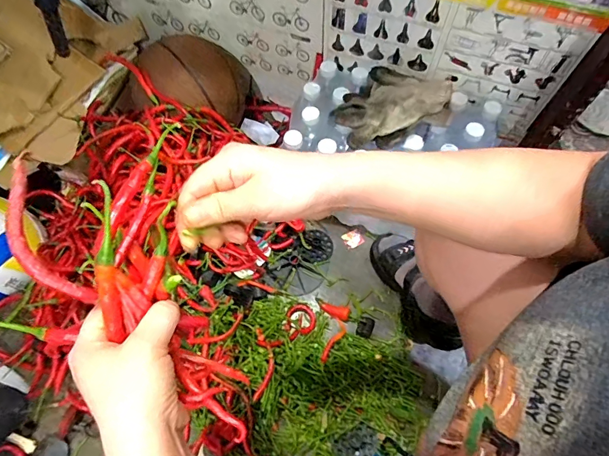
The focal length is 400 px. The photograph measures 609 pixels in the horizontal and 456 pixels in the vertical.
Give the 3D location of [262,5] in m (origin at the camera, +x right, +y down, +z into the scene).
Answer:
(-0.078, -0.413, 0.741)

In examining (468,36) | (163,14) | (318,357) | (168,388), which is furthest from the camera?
(163,14)

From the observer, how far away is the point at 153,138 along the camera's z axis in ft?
2.418

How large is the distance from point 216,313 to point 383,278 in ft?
1.096

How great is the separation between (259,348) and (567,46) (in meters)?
0.704

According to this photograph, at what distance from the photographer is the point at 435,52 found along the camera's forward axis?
700 millimetres

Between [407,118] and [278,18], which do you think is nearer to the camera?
[407,118]

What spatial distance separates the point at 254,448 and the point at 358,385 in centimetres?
20.8

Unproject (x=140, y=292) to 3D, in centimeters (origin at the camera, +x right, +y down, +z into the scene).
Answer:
(-11.7, 4.7, 28.6)

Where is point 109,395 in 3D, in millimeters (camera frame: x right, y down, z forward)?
(-119, 102, 243)

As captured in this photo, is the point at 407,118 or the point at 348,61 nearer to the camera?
the point at 407,118

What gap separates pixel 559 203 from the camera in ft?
0.921

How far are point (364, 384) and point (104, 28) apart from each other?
866mm

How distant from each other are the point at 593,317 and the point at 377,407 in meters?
0.562

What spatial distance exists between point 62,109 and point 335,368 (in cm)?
70.1

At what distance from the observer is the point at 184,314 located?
2.453 feet

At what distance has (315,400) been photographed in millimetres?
700

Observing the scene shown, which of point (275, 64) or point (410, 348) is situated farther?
point (275, 64)

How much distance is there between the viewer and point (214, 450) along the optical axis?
677mm

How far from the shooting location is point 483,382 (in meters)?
0.242

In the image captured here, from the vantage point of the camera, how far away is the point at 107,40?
0.819 m

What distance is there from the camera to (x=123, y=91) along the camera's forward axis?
833 millimetres

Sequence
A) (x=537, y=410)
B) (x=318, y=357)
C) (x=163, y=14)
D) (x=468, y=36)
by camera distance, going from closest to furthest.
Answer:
(x=537, y=410)
(x=468, y=36)
(x=318, y=357)
(x=163, y=14)
